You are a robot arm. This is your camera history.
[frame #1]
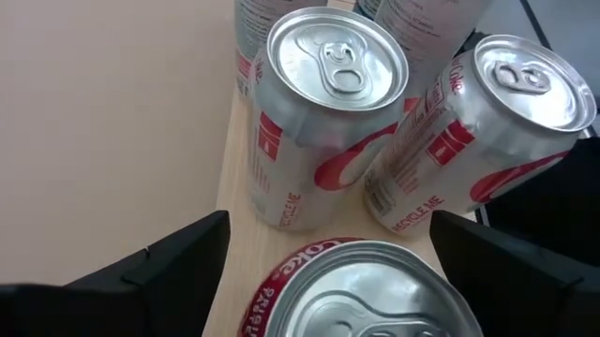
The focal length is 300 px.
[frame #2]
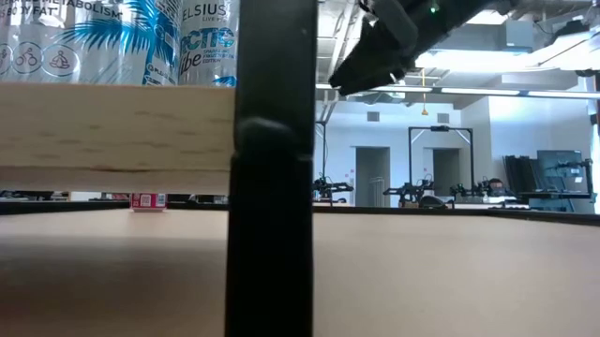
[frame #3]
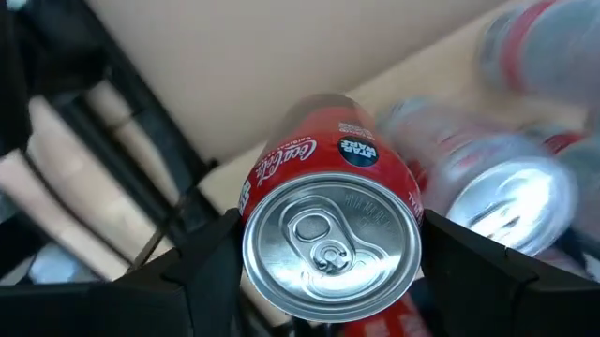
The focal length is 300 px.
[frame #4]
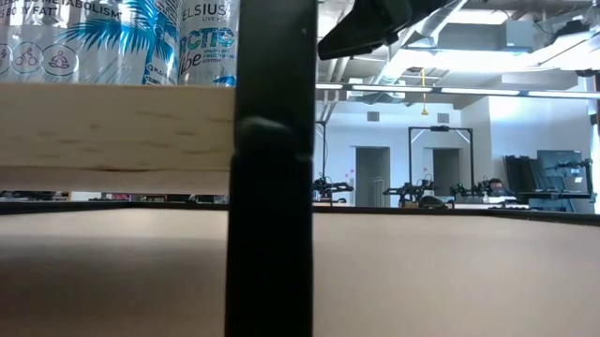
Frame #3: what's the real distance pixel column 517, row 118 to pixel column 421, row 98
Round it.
approx. 10 cm
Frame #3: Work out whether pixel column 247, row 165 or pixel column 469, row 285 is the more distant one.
pixel column 247, row 165
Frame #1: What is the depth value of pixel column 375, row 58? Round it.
approx. 13 cm
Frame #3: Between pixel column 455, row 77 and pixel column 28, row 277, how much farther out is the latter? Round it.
approx. 8 cm
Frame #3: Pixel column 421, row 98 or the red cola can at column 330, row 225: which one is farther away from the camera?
pixel column 421, row 98
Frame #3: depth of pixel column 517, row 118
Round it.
approx. 27 cm
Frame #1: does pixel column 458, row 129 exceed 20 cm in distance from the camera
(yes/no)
no
